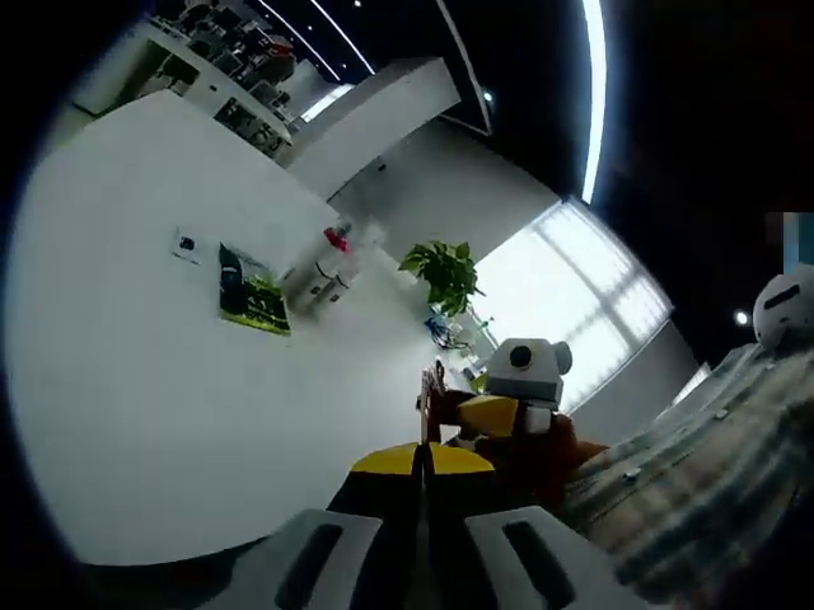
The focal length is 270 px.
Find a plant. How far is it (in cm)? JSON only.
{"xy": [441, 263], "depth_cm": 116.6}
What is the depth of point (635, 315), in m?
2.06
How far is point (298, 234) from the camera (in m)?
0.61
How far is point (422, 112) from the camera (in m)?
2.42
